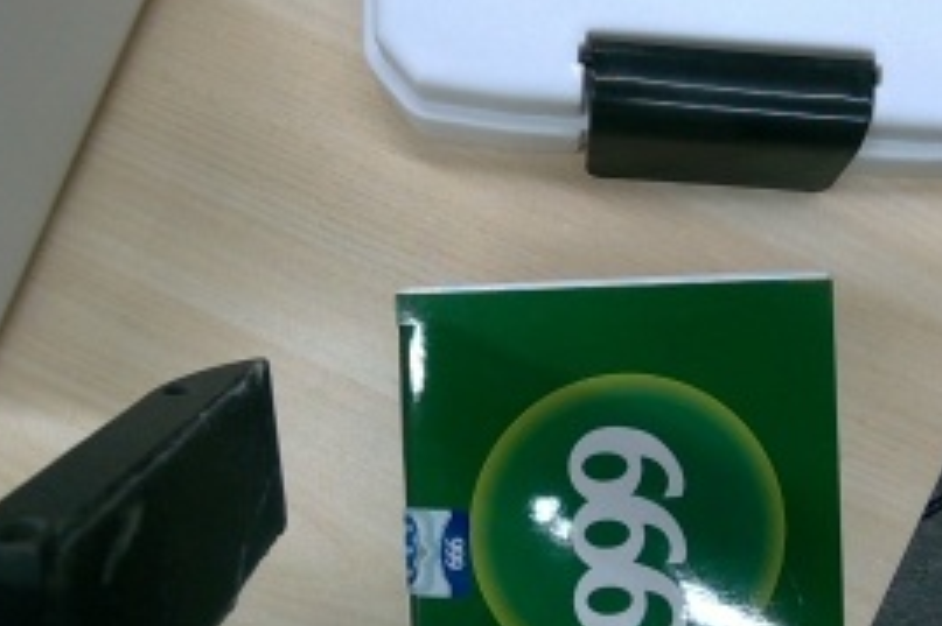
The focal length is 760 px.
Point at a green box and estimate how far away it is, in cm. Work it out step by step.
Pixel: (621, 456)
Endpoints: (409, 525), (839, 510)
Size in the image = sqrt((839 - 409)**2 + (525 - 510)**2) = 430 px
Real size ~ 7.4 cm
Distance from the camera = focal length * real size / size in the image = 760 * 7.4 / 430 = 13.1 cm
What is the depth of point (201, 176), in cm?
20.4
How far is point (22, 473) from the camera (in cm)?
20.3
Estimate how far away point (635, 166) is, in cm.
19.7
